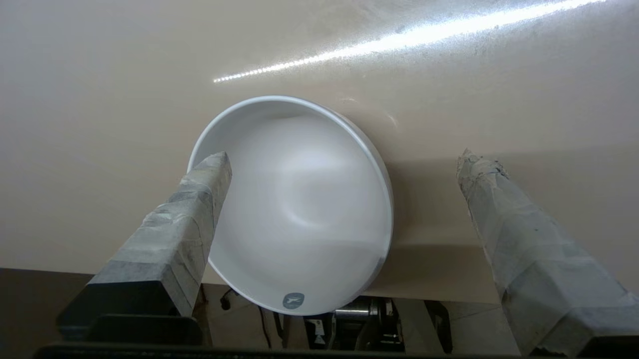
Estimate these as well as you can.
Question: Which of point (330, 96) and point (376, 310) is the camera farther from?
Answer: point (376, 310)

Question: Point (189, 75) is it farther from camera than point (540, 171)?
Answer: yes

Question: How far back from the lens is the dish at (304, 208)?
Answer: 0.205 meters

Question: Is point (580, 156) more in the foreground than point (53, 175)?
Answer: yes

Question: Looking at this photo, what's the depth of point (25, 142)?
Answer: 0.307 meters

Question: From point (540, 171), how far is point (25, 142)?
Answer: 0.427 meters

